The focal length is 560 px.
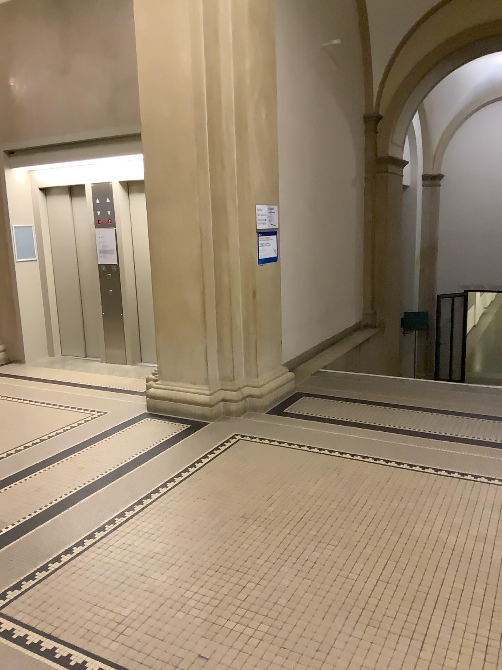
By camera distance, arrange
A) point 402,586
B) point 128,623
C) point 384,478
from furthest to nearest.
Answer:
point 384,478 → point 402,586 → point 128,623

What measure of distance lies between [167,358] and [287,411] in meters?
1.15

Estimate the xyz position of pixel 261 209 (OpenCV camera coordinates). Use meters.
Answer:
(0.10, -1.04, 4.88)

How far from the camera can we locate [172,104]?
443cm

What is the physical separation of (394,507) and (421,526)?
22 centimetres

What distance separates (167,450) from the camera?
411cm

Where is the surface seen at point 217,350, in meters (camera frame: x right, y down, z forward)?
(-0.29, 0.20, 4.90)

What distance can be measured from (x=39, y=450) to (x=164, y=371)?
1.25 meters

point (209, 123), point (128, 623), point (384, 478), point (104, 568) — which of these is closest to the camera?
point (128, 623)

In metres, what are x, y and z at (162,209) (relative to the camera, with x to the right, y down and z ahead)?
(-0.72, -0.97, 4.58)

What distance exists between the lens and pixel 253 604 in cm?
240

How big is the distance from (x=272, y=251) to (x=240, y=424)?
1545 mm

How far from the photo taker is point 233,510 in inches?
126

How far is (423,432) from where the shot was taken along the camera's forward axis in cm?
429

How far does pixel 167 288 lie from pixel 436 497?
2.68 metres

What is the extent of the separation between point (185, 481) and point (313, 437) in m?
1.15

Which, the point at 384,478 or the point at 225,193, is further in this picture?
the point at 225,193

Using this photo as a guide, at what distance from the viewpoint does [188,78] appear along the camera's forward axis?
4434 mm

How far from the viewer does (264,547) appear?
2828mm

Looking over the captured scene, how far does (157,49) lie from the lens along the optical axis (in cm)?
432

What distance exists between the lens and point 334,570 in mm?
2611

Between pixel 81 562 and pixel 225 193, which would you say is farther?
pixel 225 193
